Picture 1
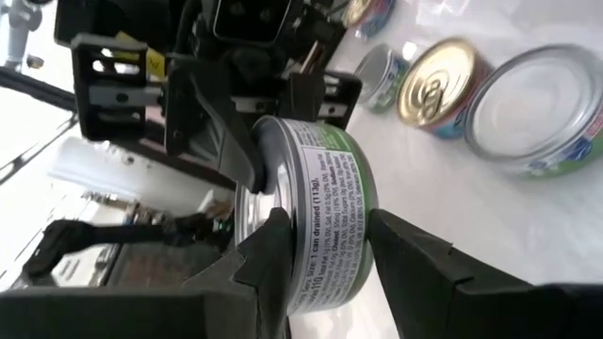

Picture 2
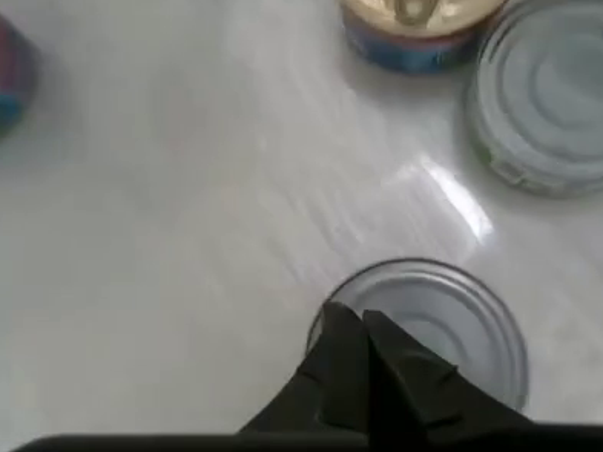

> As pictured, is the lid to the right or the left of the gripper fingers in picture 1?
right
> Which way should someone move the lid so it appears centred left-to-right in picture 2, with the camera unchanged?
left
